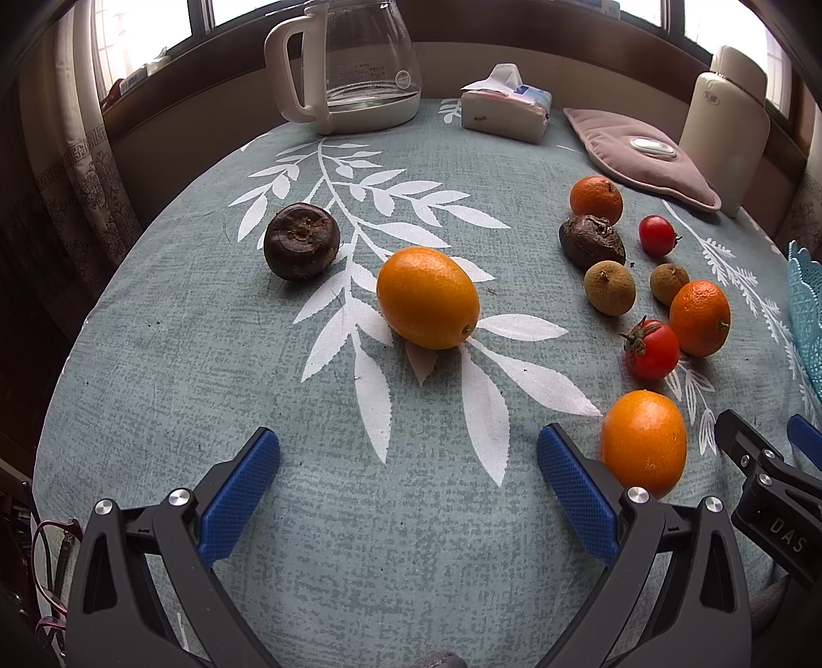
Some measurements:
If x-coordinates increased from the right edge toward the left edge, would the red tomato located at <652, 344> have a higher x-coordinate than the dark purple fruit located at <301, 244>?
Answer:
no
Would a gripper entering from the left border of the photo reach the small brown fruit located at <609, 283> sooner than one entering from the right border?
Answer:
no
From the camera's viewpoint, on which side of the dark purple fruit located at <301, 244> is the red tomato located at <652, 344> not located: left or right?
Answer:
left
